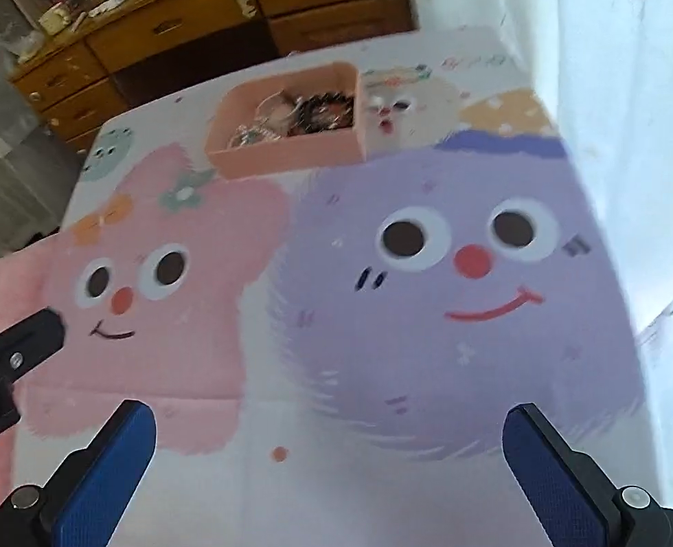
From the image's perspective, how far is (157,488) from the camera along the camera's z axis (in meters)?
0.324

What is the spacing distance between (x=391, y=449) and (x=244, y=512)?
13.2 centimetres

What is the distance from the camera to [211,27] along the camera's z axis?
92.3cm

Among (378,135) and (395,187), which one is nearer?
(395,187)

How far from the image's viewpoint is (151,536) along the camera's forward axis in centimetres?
30.2

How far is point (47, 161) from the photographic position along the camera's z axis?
1239 millimetres

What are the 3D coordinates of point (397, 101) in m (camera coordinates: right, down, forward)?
(0.074, -0.208, 0.478)

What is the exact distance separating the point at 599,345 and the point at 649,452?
0.101 m

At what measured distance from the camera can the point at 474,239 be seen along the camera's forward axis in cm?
36.6

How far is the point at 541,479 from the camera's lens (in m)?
0.085

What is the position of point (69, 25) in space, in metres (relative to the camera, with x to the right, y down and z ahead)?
(-0.818, -0.781, 0.945)

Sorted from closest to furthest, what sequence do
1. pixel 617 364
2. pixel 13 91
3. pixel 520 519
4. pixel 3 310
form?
1. pixel 520 519
2. pixel 617 364
3. pixel 3 310
4. pixel 13 91

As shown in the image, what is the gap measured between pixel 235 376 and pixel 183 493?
4.69 inches

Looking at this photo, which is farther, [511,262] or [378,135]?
[378,135]

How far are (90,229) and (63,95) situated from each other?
2.947 feet

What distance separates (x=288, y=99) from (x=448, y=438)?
43.5 centimetres

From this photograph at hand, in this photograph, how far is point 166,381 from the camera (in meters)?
0.373

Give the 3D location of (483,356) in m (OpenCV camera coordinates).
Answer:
(0.117, 0.065, 0.315)

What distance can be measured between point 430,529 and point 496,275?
0.214 metres

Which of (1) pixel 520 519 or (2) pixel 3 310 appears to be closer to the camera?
(1) pixel 520 519

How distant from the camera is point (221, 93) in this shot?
0.584 metres

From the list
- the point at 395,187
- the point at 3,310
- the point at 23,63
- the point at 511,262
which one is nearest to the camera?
the point at 511,262

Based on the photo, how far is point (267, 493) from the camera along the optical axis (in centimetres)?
30.4
